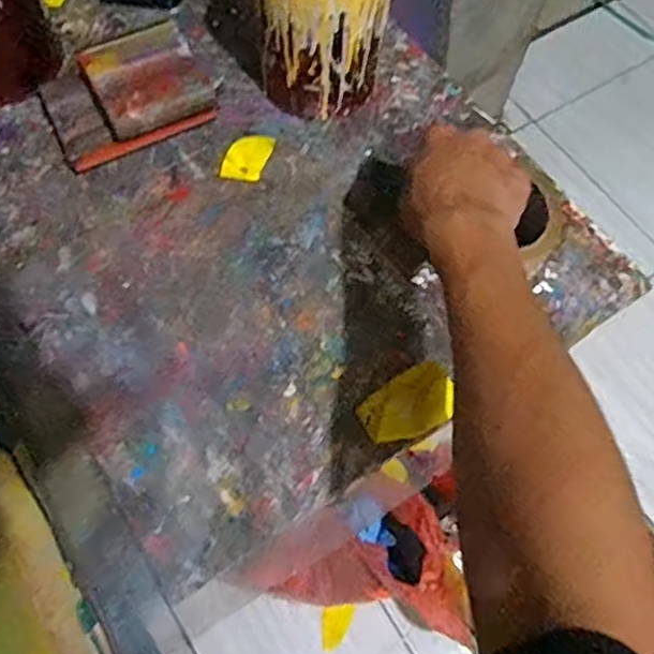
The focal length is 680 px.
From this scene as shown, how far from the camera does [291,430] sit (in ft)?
1.59

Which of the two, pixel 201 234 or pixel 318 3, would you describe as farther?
pixel 201 234

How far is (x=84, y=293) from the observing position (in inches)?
20.40

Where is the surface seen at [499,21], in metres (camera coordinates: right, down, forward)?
(0.272, -0.483, 1.081)

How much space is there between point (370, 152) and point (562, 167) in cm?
86.9

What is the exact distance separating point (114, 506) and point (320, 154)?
1.071 feet

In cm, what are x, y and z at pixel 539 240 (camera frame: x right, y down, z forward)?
(15.2, -6.2, 49.6)

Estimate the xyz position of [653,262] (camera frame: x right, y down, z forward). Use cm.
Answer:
(58.5, -11.7, 125.5)

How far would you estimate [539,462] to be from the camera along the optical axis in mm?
296

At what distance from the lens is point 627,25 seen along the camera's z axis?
1466 millimetres

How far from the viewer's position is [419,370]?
0.49m

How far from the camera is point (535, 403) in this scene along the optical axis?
1.031ft

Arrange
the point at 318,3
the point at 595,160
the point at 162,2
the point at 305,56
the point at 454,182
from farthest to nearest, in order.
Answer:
the point at 595,160, the point at 162,2, the point at 305,56, the point at 318,3, the point at 454,182

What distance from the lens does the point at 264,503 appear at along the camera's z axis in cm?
46.3

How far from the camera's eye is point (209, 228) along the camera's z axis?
0.55 meters

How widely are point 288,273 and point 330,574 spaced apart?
40.9 cm

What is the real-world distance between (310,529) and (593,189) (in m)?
0.91

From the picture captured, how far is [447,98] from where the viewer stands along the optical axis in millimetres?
616

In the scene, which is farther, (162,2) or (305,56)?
(162,2)

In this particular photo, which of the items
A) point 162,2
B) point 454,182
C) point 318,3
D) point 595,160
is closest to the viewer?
point 454,182

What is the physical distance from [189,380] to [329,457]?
117 millimetres

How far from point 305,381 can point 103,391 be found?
14.6cm

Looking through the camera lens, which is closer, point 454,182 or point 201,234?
point 454,182
